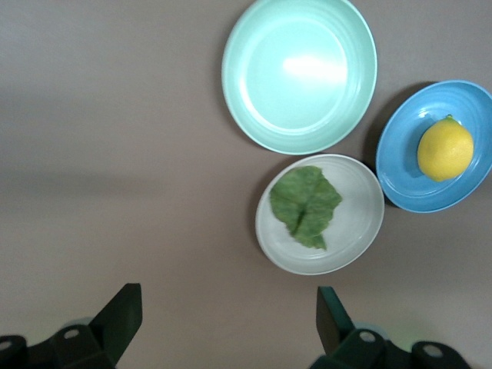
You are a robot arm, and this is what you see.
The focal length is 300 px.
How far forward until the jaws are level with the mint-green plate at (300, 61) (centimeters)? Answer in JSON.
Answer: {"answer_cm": 23.6}
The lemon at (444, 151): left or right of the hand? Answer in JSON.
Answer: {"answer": "right"}
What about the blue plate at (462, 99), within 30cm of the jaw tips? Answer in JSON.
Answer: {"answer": false}
